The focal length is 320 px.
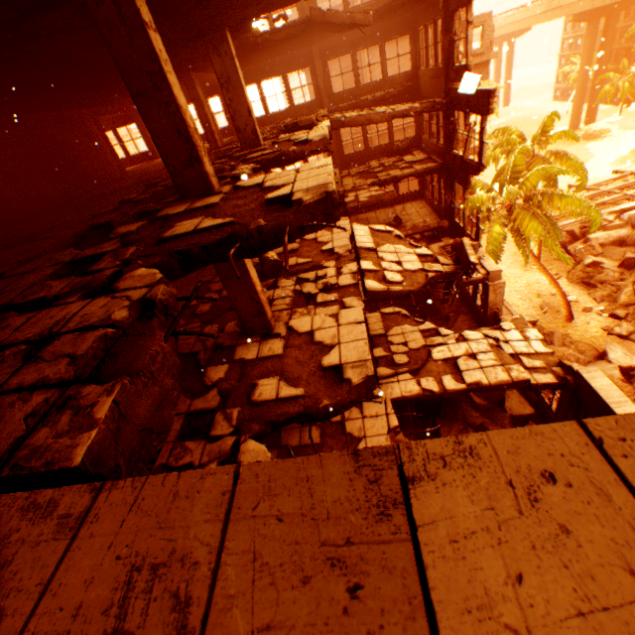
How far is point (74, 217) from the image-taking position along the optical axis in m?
7.36

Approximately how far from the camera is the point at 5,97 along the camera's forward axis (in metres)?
7.68

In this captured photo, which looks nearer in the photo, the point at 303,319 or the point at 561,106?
the point at 303,319

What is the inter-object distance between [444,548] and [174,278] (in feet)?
11.3

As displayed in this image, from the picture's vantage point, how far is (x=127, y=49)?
164 inches

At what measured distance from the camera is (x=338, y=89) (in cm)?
2756

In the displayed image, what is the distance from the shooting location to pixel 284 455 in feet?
26.4

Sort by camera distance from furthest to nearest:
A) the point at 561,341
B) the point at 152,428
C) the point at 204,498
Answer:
1. the point at 561,341
2. the point at 152,428
3. the point at 204,498

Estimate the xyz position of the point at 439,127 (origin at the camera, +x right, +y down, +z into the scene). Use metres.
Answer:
(5.67, -8.87, 14.82)

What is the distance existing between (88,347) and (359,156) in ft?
63.4

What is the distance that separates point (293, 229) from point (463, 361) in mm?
7353

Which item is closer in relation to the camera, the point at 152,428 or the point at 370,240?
the point at 152,428

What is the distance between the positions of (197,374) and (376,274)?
16.0 feet

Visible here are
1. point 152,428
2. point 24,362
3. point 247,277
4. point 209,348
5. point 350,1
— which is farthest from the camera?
point 350,1

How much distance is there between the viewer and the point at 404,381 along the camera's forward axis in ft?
29.3

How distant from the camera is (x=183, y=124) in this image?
4.67 metres

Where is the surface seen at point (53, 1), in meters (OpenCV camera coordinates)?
(-3.43, -4.10, 4.12)

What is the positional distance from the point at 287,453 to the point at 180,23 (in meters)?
9.79

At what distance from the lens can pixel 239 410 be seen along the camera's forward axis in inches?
211

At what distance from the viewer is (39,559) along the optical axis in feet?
3.42

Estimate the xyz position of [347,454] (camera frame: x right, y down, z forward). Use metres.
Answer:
(0.10, 0.46, 1.07)

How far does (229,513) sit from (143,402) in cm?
105

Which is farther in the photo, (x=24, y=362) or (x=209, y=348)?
(x=209, y=348)
